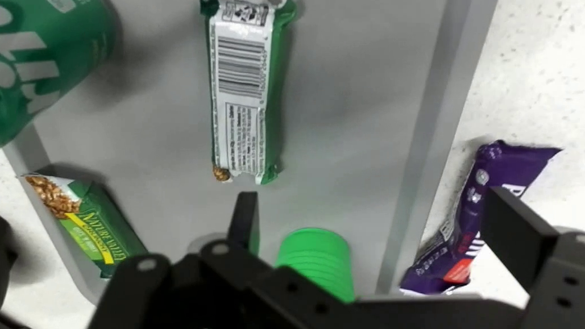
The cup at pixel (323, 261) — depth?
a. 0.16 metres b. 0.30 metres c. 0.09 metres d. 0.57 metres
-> b.
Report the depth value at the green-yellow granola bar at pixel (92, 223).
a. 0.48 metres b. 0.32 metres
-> b.
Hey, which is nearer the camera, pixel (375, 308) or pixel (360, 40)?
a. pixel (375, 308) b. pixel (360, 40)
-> a.
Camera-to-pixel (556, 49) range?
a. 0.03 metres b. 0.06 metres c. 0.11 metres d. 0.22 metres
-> d.
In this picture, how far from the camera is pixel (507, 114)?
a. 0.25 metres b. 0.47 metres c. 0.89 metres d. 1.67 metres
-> a.
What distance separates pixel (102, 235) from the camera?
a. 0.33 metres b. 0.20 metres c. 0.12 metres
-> a.
